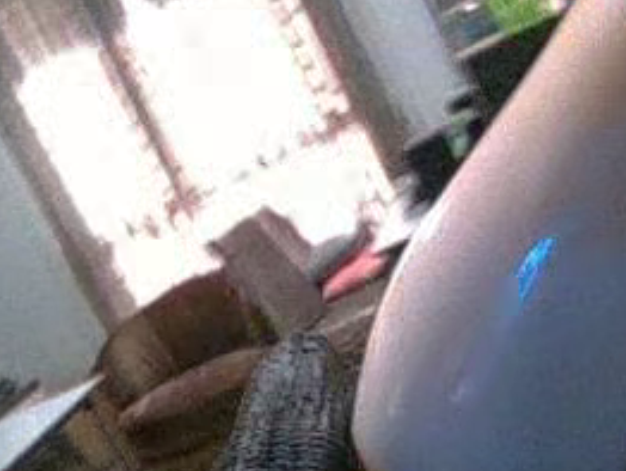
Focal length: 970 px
The surface at [457, 383] has a depth from the camera of 2.5 in.
The surface at [495, 424] has a depth from the camera of 2.5 in.
The surface at [457, 264] is at a depth of 2.6 in.
The surface at [455, 211] sits 2.7 in from the camera.
The surface at [364, 405] appears at a camera distance of 2.9 in.
Looking through the camera, the surface at [393, 364] is about 2.8 in away.
The direct distance between the surface at [364, 405] and the surface at [495, 424] works out to 0.5 in.
